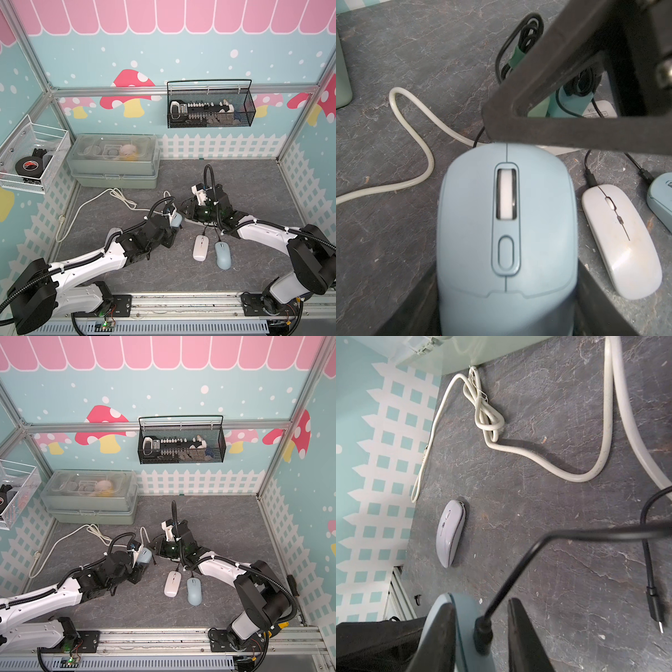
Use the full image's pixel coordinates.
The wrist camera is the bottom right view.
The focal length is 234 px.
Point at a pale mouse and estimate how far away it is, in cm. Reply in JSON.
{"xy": [450, 533], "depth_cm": 39.2}
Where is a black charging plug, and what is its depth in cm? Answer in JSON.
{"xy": [483, 634], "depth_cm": 9.5}
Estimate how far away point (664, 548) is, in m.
0.168
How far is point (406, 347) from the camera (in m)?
0.401
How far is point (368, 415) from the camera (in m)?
0.582
